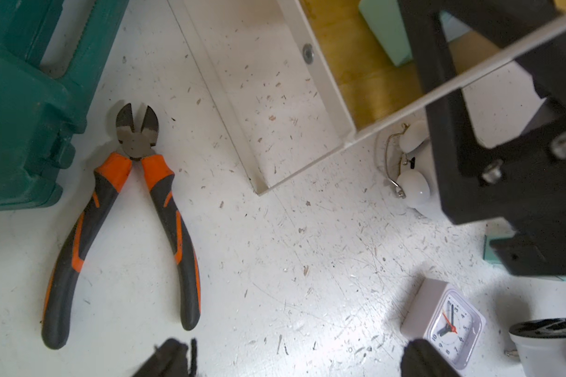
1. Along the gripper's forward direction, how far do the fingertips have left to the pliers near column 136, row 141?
14.9 centimetres.
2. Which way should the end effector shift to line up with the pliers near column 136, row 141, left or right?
Left.
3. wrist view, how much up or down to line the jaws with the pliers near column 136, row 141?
0.9 centimetres up.
